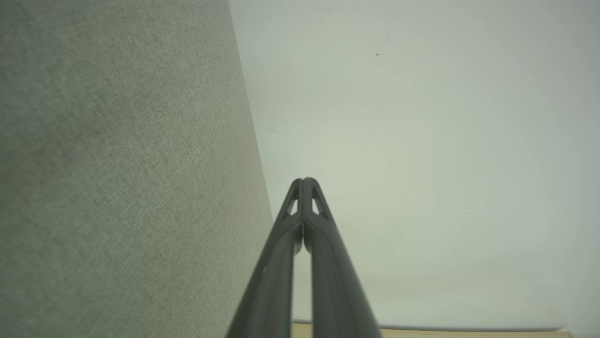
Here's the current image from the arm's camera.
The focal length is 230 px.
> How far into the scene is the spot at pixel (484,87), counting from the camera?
45.1 cm
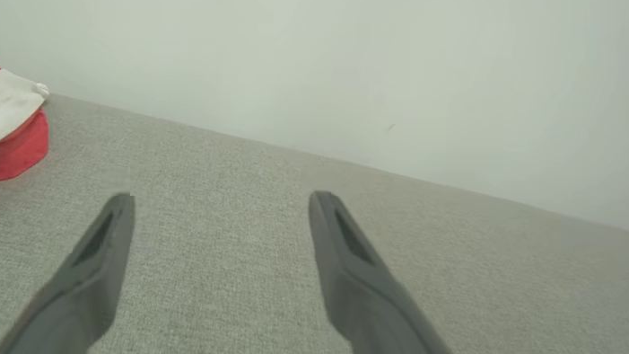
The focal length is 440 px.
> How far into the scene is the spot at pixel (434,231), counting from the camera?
40.9 cm
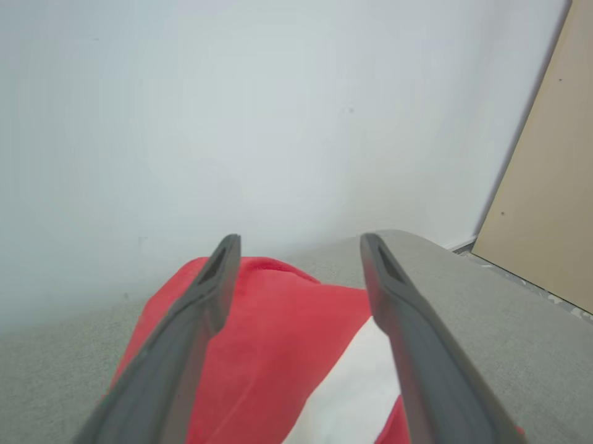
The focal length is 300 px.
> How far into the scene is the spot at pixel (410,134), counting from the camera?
73.4 cm
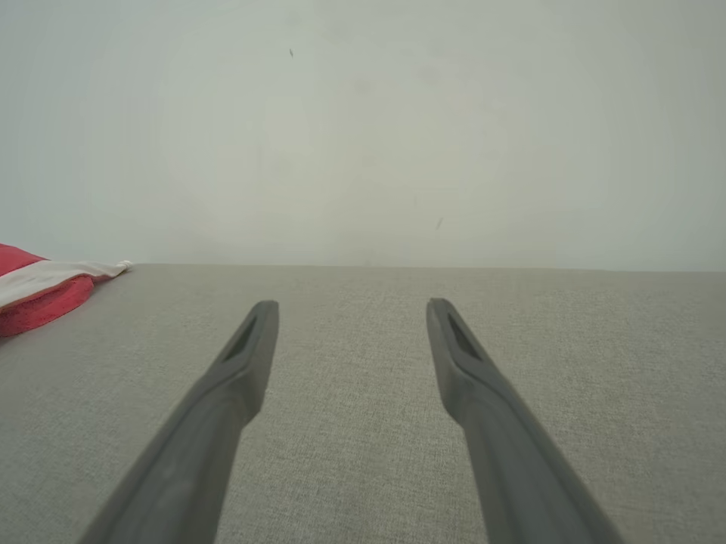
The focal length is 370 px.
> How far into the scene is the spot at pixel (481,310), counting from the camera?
30.8 cm
